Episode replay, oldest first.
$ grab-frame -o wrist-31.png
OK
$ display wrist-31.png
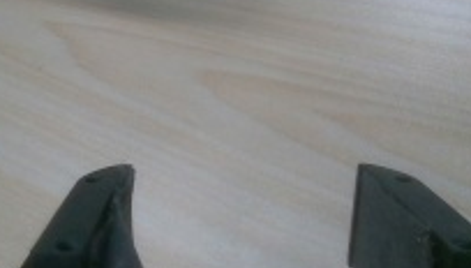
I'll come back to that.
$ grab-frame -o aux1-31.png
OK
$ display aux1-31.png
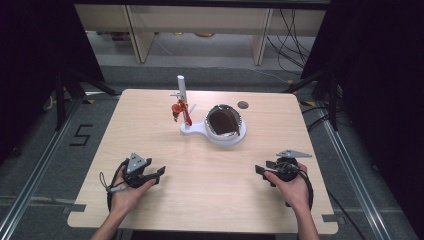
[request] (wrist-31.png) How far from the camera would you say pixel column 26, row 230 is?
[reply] 16.1 cm.
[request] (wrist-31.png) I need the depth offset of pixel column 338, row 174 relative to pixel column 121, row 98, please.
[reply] -3.4 cm.
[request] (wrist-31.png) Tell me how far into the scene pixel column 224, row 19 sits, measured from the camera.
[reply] 20.2 cm.
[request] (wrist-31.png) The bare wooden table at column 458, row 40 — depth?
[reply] 17.5 cm.
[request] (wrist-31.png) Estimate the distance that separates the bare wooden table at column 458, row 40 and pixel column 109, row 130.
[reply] 12.3 cm.
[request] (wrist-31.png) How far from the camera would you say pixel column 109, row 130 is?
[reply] 17.9 cm.
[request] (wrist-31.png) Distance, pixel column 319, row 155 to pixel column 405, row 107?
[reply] 3.1 cm.
